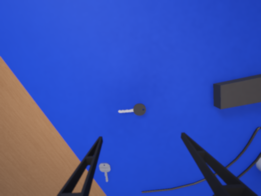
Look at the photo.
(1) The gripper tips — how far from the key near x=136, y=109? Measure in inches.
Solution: 4.6 in from the fingertips.
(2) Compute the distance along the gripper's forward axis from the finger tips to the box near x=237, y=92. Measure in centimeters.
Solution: Close to 9.0 cm.
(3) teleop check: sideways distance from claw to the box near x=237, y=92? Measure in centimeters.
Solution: Looks like 17.4 cm to the right.
